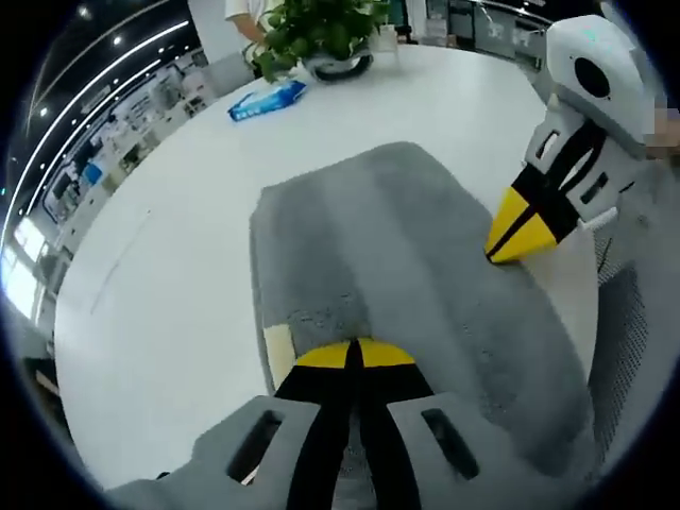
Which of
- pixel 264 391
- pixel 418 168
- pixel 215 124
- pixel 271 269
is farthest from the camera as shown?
pixel 215 124

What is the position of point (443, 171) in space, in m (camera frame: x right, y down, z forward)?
(0.095, -0.077, 0.202)

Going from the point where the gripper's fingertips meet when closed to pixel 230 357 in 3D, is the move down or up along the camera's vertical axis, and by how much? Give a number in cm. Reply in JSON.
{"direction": "down", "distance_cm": 3.0}

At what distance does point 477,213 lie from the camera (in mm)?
165

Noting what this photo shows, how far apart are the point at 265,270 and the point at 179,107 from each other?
275.2 cm

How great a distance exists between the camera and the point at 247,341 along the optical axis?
0.14 meters

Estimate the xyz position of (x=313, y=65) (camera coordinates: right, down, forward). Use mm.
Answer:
(-81, -428, 395)

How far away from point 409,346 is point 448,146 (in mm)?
229

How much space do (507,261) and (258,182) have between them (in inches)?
10.35

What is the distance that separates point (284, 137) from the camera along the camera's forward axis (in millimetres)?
305

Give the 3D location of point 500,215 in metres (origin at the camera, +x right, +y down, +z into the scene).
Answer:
(0.101, -0.022, 0.124)

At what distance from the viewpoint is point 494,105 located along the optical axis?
30.6 cm

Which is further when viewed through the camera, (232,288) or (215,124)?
(215,124)

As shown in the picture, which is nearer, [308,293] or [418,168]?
[308,293]

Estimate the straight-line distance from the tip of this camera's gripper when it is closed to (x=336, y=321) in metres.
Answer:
0.01

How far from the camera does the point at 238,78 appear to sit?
1.49m

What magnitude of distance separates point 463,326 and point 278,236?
148 millimetres

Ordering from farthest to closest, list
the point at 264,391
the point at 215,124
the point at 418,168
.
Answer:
the point at 215,124
the point at 418,168
the point at 264,391

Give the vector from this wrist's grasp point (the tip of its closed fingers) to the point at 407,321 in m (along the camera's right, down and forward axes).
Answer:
(0.037, -0.008, 0.001)

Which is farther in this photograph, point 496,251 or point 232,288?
point 232,288

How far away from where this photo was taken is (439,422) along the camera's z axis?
0.05 metres

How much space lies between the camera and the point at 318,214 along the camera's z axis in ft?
0.60

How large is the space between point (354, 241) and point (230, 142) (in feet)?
1.15

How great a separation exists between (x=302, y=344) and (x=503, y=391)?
0.13m

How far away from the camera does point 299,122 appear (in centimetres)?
32.9

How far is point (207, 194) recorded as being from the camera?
0.848 ft

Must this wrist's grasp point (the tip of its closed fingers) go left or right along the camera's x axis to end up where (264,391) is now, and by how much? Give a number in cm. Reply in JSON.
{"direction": "left", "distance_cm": 5.3}
